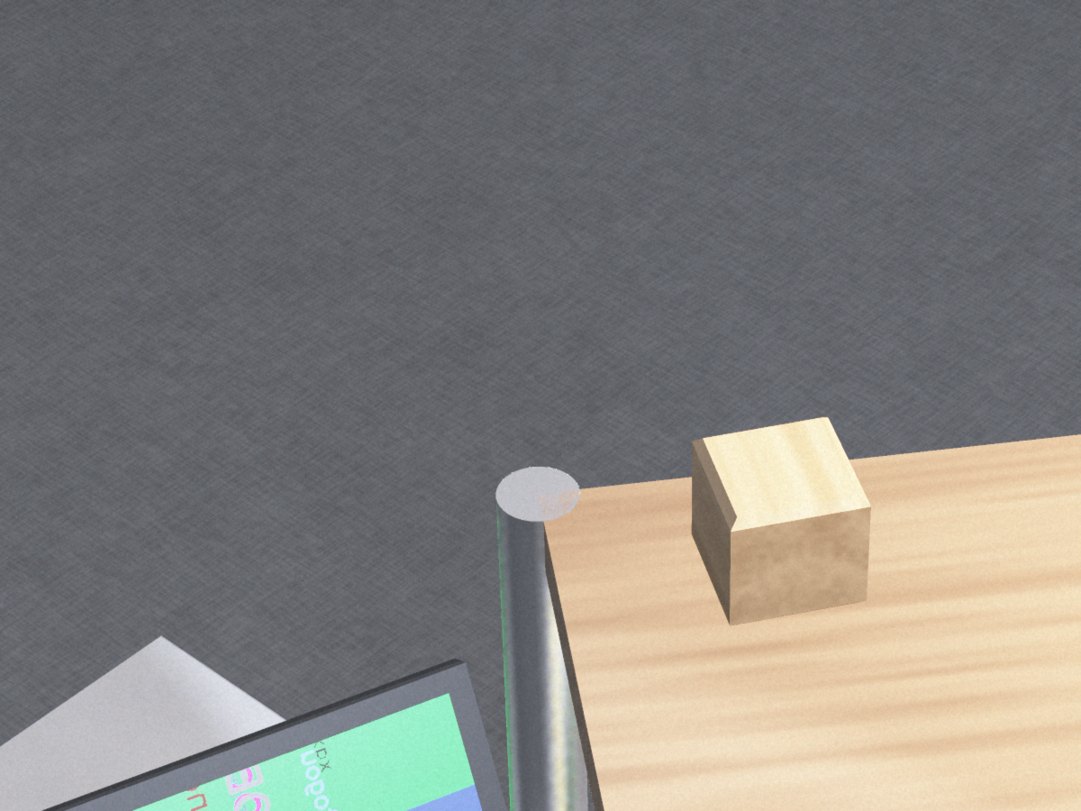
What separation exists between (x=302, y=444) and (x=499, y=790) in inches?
56.04

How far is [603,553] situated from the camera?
1.862 ft

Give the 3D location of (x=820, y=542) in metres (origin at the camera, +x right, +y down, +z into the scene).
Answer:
(0.045, 0.022, 0.544)

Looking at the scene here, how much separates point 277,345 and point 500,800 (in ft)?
5.017

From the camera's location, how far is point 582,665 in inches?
21.52

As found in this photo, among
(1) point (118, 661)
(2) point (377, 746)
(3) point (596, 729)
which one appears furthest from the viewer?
(1) point (118, 661)

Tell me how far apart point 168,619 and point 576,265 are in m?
0.510

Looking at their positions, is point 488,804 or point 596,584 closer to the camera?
point 596,584

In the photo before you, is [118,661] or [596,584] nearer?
[596,584]

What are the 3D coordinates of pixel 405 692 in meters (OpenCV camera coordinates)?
(-0.046, 0.099, 1.166)

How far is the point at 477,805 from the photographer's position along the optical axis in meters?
1.179

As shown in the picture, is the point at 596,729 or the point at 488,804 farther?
the point at 488,804

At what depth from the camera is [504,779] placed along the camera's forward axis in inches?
90.91

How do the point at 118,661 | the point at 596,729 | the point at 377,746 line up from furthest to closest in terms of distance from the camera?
the point at 118,661, the point at 377,746, the point at 596,729

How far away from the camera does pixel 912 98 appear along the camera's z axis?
293.3 cm

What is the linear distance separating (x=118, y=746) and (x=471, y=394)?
1235 millimetres

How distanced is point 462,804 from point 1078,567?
63.5 centimetres

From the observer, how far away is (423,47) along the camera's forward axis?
301.6 cm

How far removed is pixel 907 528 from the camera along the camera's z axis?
1.871 ft

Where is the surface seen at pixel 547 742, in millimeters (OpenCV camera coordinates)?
(1, 60, 607)

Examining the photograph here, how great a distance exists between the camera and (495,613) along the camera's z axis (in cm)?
243.8

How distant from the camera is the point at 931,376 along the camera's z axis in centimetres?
263.6

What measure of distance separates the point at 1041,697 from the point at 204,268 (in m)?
2.264
